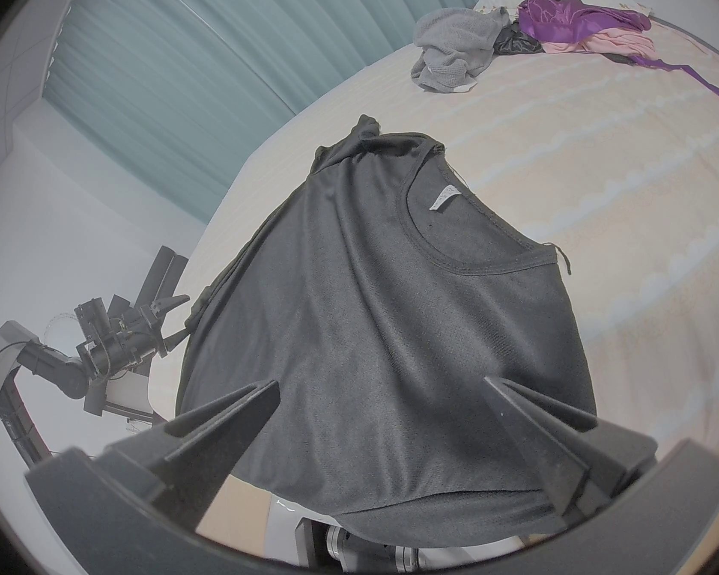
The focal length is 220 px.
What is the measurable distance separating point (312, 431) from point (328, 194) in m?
0.29

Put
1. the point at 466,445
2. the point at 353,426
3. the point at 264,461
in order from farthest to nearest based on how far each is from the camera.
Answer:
the point at 264,461 > the point at 353,426 > the point at 466,445

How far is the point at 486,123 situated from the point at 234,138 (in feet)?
6.31

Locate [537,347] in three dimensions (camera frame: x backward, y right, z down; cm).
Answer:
(-10.3, 10.1, 3.6)

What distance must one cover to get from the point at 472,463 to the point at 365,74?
115.2 centimetres

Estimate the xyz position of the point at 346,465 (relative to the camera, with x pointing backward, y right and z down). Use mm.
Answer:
(-134, -11, 126)

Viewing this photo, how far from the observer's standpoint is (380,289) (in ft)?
0.61

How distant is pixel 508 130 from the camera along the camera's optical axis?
0.17 meters

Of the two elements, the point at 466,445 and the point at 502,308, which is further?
the point at 502,308

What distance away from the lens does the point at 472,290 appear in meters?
0.14

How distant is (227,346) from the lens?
300mm

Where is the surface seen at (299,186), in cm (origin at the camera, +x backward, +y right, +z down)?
(-36.8, -10.9, -18.0)

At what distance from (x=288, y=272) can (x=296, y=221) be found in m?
0.09

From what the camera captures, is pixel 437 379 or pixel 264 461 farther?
pixel 264 461

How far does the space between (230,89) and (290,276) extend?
5.732ft

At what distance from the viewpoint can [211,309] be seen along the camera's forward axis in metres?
0.37

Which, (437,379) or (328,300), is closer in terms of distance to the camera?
(437,379)

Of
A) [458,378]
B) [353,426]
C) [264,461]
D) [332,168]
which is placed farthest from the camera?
[332,168]

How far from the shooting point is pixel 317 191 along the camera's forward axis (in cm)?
32.5

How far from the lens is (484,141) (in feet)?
0.61

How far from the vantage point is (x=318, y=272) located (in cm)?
24.0

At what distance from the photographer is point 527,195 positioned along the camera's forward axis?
0.14 m

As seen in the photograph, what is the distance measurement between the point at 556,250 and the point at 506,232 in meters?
0.04
